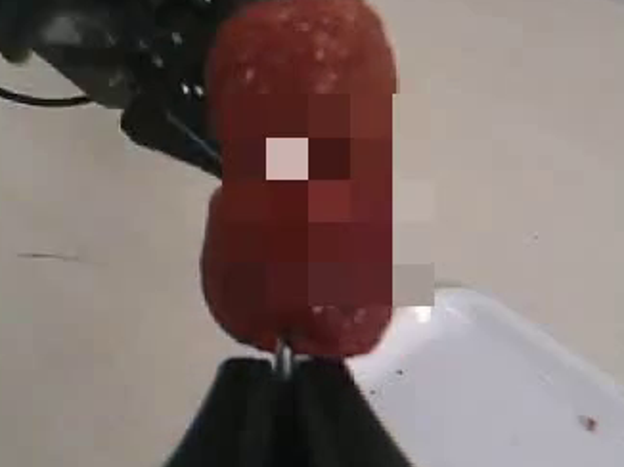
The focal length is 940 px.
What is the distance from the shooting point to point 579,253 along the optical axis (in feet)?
1.359

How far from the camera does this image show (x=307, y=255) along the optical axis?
0.105 meters

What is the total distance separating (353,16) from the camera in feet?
0.355

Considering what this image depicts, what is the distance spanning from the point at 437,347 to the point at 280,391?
29.6cm

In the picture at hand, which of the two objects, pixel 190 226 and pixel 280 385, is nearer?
pixel 280 385

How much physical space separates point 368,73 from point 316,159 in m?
0.012

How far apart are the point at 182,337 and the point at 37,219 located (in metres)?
0.145

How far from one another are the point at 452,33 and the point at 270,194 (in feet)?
1.549

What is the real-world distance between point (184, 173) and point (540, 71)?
0.666 ft

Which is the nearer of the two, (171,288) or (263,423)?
(263,423)

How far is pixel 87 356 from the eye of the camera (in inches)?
17.74

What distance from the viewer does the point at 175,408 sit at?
1.360 ft

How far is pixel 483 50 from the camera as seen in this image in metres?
0.536

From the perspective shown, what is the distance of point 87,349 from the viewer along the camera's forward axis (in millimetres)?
454

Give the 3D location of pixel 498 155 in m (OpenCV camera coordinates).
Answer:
(0.093, -0.039, 0.471)

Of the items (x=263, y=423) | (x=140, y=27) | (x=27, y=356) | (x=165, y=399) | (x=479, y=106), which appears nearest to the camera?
(x=263, y=423)

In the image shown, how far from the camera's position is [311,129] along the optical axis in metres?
0.106

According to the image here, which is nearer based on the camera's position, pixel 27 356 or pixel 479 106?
pixel 27 356

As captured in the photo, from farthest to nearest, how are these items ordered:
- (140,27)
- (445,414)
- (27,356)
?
1. (27,356)
2. (445,414)
3. (140,27)

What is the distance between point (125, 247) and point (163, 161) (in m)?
0.066

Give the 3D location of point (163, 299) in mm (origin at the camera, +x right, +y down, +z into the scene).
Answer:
(-73, 32, 463)

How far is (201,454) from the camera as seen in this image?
93mm

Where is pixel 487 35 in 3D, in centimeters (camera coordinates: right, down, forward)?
(10.2, -11.5, 54.7)
